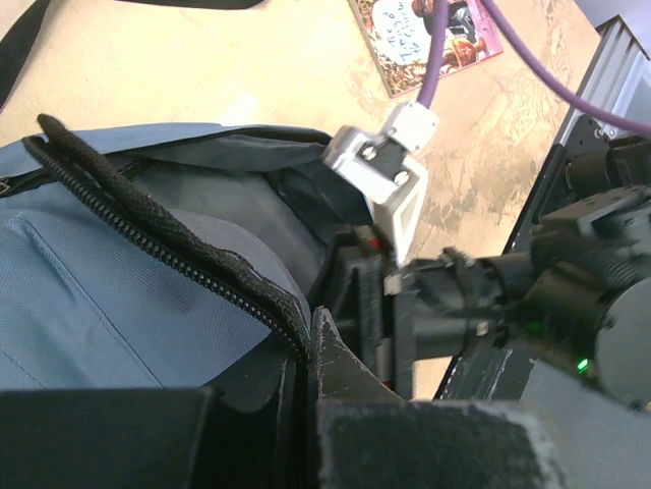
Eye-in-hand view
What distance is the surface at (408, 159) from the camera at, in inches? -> 7.5
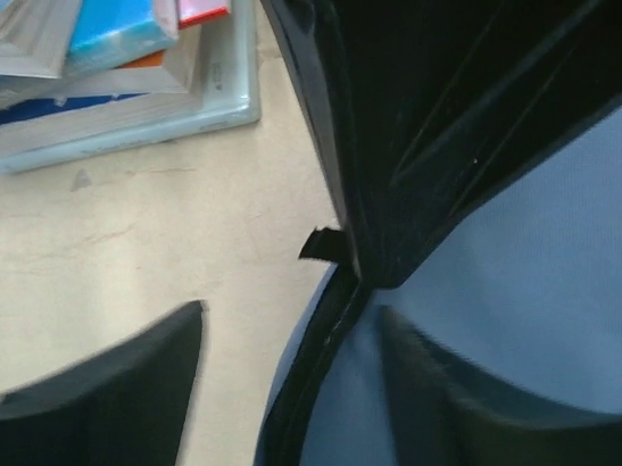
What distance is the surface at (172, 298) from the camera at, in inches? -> 11.4
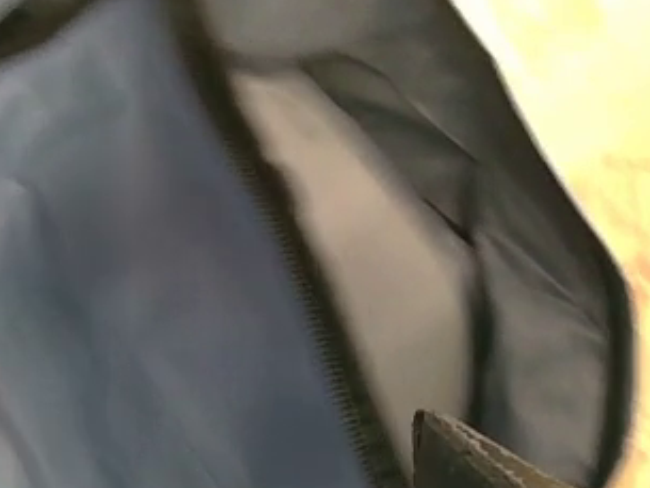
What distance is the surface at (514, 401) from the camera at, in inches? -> 14.6
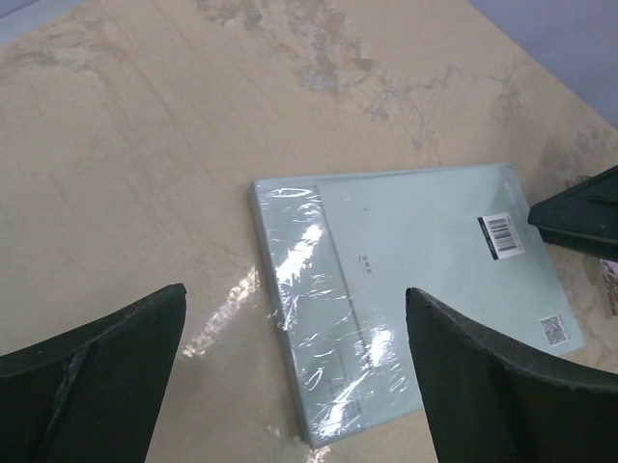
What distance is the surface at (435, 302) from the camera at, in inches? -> 4.9
